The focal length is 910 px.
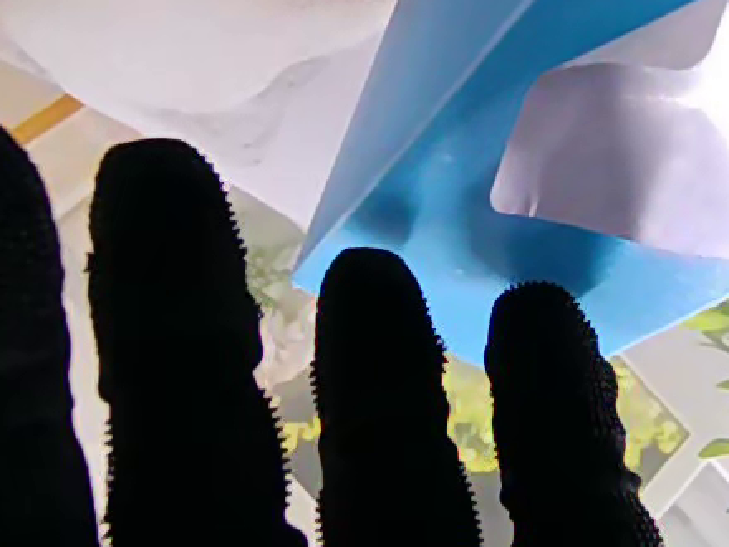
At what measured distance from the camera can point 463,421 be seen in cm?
47.2

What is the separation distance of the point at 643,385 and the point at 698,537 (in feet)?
0.28

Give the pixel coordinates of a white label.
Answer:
(709, 126)

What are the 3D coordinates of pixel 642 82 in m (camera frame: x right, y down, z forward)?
(0.029, -0.020, 0.094)

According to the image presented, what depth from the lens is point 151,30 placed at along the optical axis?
48.1 cm

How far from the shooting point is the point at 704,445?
503 mm

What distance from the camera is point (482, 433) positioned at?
18.56 inches

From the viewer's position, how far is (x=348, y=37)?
1.652ft

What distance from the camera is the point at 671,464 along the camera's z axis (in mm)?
496

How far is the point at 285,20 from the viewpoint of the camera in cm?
49.8

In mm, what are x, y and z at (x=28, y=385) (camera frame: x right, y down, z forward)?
(-33, 11, 90)

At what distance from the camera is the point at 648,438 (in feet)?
1.63
